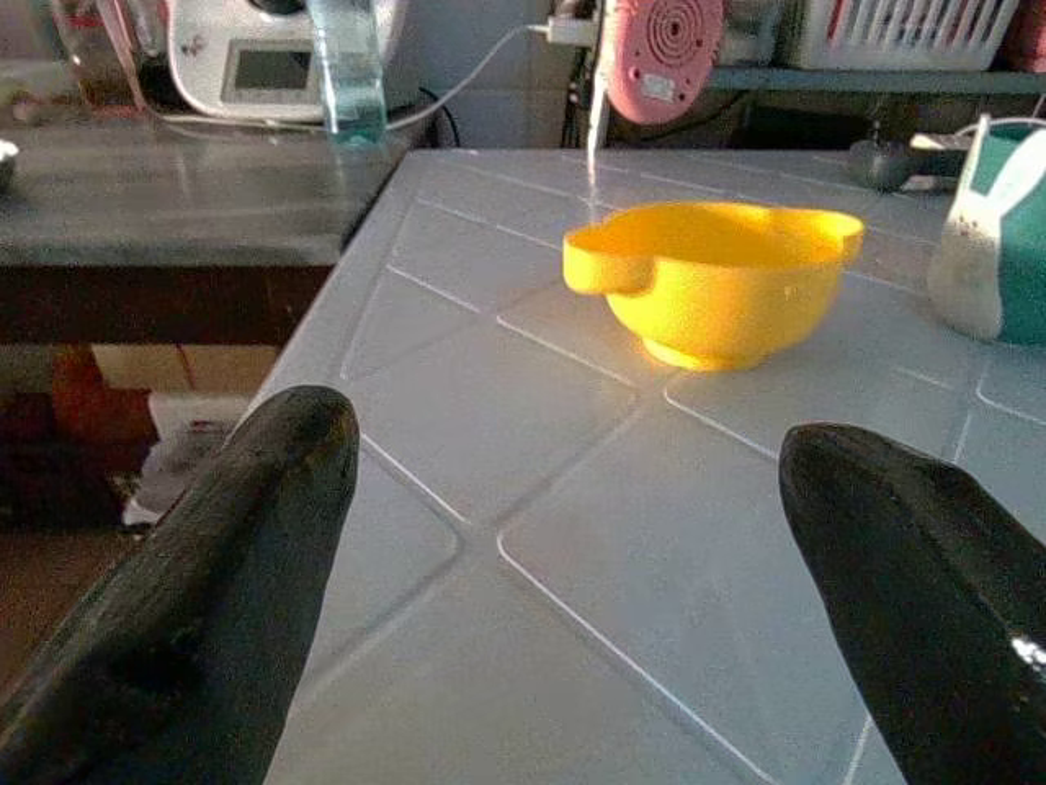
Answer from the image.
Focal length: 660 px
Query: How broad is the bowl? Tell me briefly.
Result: I'd put it at 109 mm.
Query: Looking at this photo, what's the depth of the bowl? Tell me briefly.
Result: About 249 mm.
